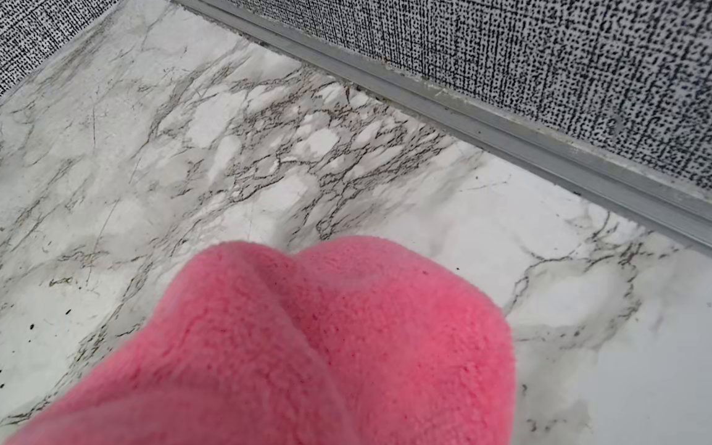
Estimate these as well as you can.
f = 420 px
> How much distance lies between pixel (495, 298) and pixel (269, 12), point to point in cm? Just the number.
39.1
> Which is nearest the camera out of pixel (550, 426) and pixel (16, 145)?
pixel (550, 426)
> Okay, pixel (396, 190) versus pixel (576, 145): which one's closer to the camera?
pixel (396, 190)
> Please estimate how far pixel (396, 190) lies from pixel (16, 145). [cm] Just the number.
36.9
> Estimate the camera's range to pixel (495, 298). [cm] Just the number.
20.9
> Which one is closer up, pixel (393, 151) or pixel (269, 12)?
pixel (393, 151)
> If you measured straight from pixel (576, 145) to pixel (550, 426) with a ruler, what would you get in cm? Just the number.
20.0
